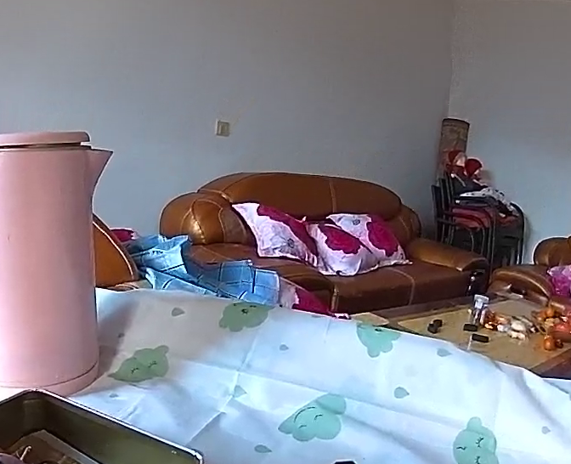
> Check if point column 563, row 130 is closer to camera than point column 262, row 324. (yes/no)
no
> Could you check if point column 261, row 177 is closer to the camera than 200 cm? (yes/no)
no
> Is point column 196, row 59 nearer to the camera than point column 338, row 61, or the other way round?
point column 196, row 59
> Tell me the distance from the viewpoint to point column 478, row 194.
407 cm
